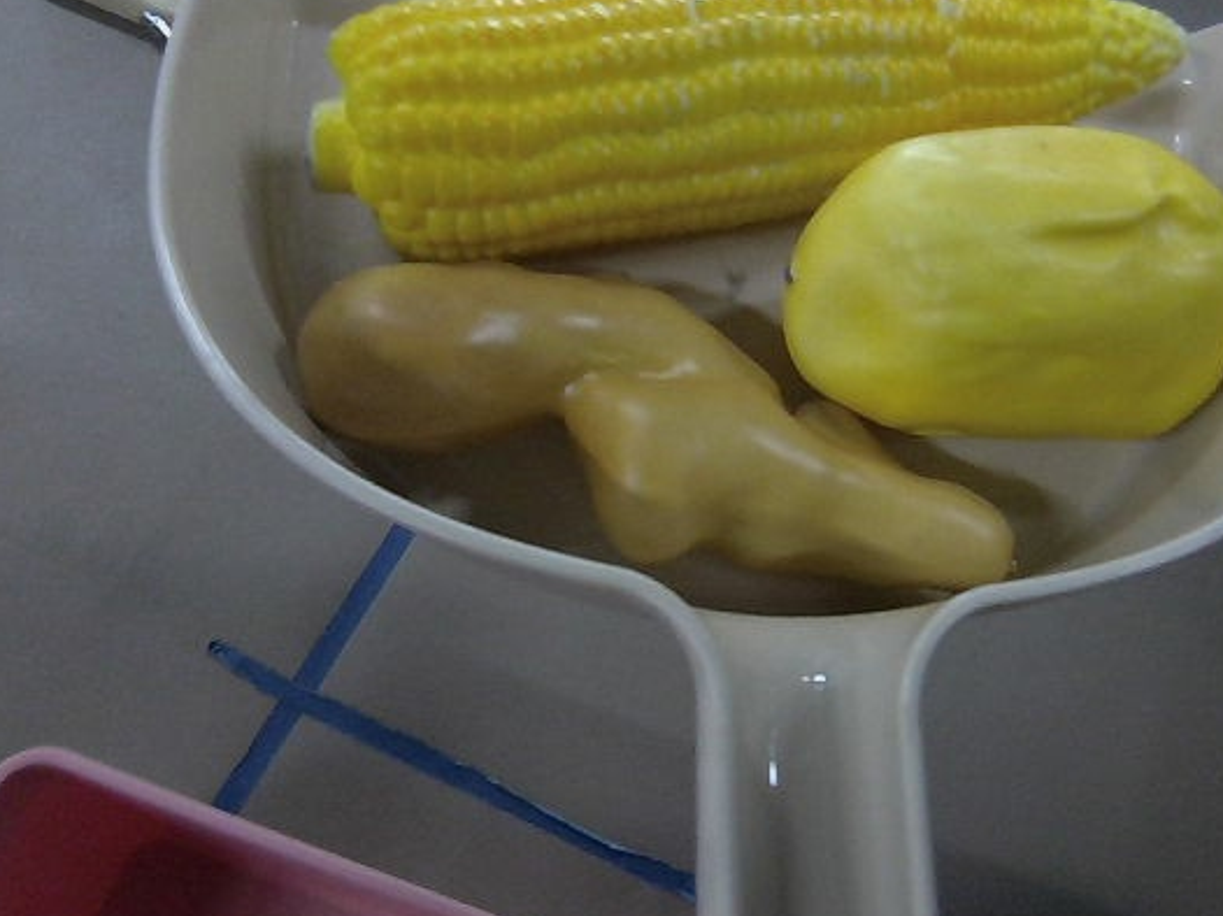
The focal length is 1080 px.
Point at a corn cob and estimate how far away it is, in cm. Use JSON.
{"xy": [503, 122], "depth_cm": 19.0}
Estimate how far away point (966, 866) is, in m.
0.44
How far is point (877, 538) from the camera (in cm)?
18.4
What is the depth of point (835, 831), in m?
0.13
